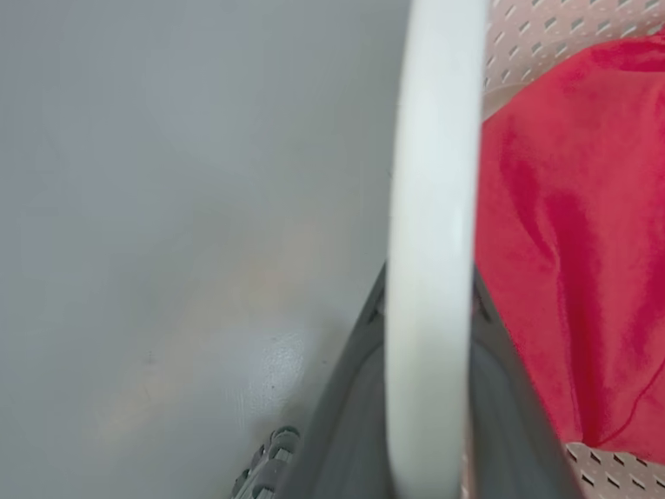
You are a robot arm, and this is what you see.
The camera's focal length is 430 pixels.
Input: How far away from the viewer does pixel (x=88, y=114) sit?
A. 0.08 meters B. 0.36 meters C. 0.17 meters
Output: B. 0.36 meters
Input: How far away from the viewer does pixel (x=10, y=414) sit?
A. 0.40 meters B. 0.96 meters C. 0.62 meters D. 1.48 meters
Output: A. 0.40 meters
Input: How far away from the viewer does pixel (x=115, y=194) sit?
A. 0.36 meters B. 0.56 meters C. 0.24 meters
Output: A. 0.36 meters
